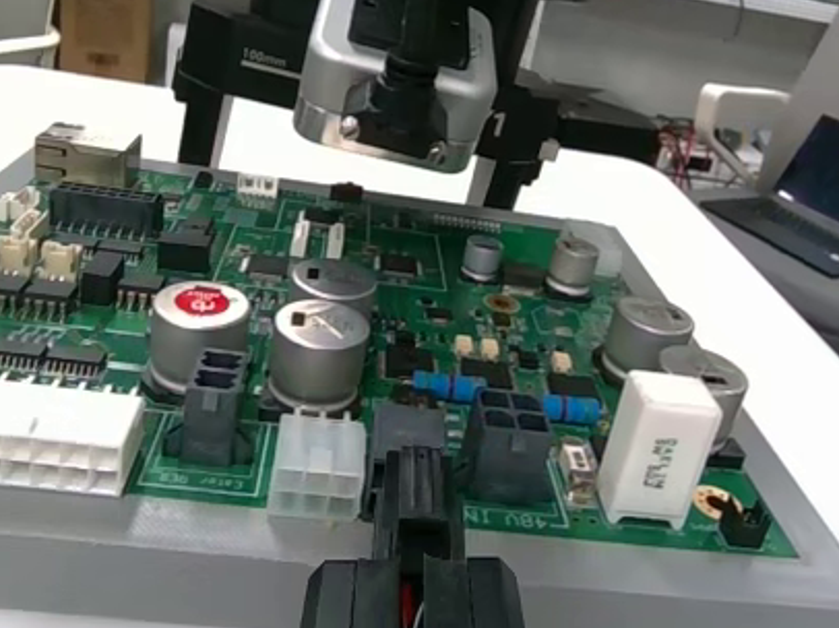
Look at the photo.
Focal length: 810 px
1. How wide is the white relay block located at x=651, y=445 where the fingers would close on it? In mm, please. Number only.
16
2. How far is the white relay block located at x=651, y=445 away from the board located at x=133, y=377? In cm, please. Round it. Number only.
10
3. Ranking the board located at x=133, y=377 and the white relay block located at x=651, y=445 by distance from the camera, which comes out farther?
board
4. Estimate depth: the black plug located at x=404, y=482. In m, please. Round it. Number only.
0.12
